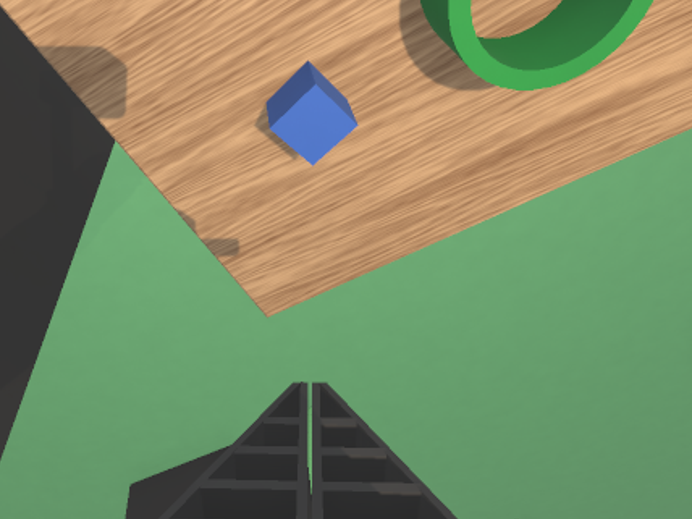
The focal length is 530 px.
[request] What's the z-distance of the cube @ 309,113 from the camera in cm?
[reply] 27.0 cm
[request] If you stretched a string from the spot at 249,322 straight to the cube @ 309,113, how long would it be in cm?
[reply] 134.6 cm
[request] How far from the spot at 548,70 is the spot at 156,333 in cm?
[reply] 146.0 cm
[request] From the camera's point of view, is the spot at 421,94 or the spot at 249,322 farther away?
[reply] the spot at 249,322
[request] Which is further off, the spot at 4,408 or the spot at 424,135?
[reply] the spot at 4,408
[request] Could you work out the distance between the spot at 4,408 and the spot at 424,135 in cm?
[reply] 44.7 cm
